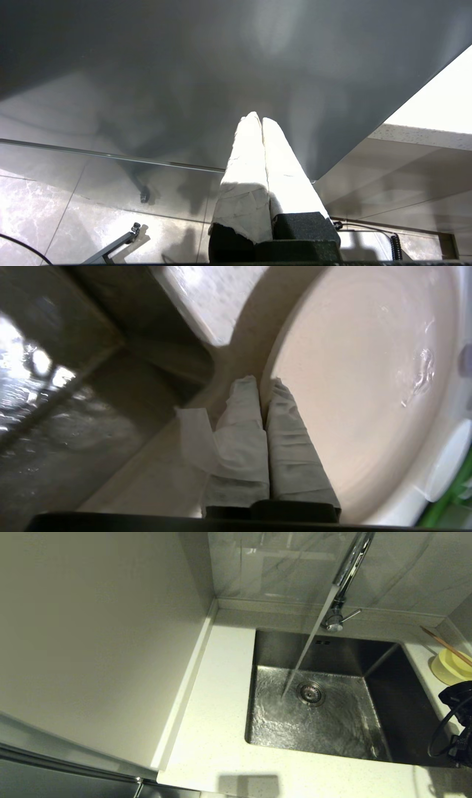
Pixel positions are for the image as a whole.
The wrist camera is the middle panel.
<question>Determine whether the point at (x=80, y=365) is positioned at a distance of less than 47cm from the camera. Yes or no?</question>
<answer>Yes</answer>
